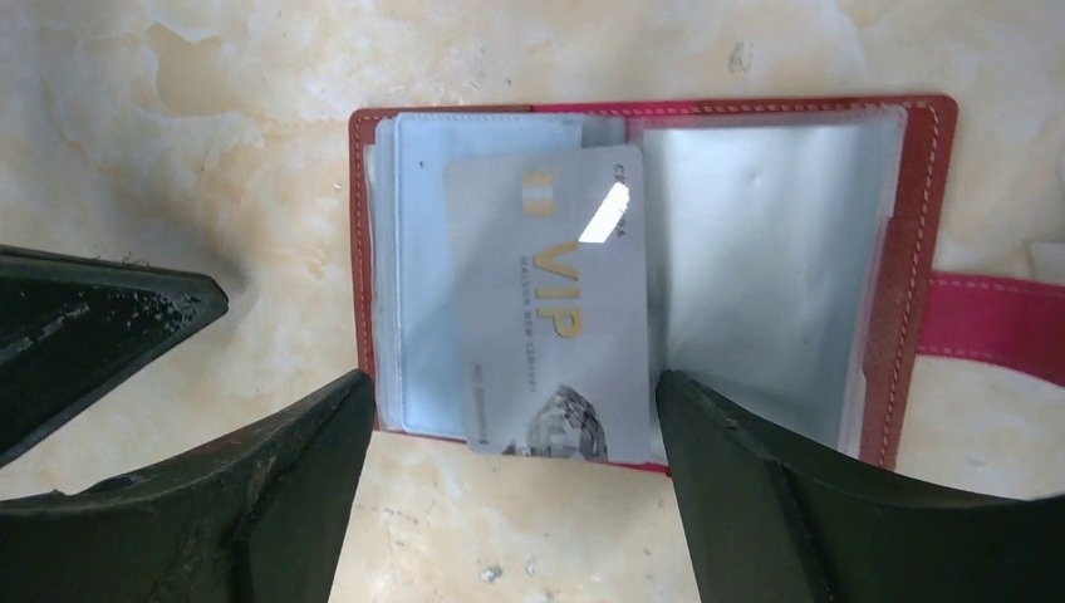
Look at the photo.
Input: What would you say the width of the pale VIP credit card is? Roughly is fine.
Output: about 5 cm
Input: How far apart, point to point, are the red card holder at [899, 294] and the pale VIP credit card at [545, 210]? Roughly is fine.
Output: about 9 cm
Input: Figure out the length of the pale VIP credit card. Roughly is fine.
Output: about 8 cm
